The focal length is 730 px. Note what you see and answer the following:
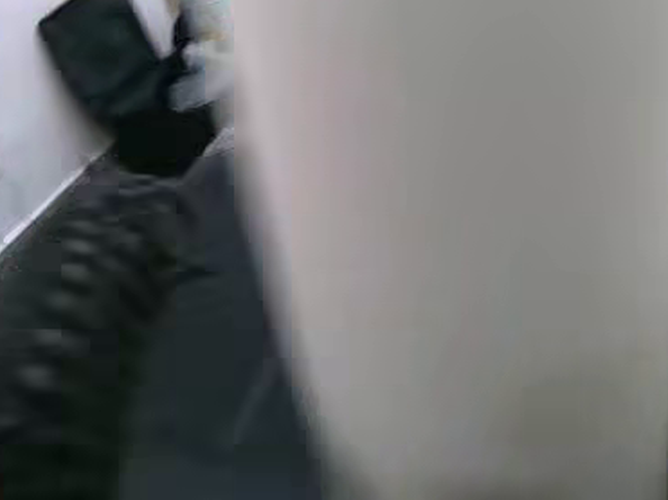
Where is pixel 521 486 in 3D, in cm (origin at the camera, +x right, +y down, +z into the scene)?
(1.6, 2.0, 6.6)

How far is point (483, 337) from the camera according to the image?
0.063 meters

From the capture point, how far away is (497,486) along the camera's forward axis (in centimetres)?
6.6

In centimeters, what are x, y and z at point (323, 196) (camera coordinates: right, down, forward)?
(-0.1, -0.4, 6.1)

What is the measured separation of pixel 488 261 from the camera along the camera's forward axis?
2.37 inches

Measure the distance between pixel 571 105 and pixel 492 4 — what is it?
0.010 m

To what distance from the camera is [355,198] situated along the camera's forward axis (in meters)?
0.060

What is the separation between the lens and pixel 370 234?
6.1 centimetres

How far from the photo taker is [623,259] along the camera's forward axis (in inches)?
2.42

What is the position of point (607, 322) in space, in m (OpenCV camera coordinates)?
(0.023, 0.006, 0.063)

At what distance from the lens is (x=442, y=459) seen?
0.067 meters

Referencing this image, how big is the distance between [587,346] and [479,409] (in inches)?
0.41

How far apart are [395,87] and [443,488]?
36 mm

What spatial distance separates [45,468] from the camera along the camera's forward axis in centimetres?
8.0

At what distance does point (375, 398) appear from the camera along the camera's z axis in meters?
0.067

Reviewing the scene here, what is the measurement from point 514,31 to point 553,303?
2.3 cm

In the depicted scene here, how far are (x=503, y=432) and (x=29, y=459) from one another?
0.166 feet

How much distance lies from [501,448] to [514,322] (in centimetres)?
1.1
